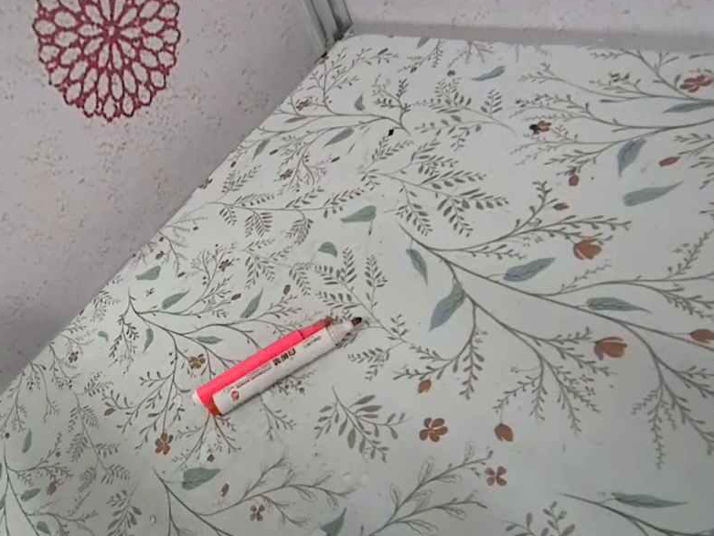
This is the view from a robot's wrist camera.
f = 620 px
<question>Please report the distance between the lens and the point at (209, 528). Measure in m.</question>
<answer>It's about 0.404 meters away.</answer>
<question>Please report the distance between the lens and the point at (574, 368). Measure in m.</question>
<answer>It's about 0.409 meters away.</answer>
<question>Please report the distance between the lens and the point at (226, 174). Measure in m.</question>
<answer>It's about 0.681 meters away.</answer>
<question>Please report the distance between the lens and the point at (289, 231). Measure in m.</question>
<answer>It's about 0.579 meters away.</answer>
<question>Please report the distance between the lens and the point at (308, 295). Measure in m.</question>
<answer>It's about 0.519 meters away.</answer>
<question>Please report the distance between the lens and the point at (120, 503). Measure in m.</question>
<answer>It's about 0.439 meters away.</answer>
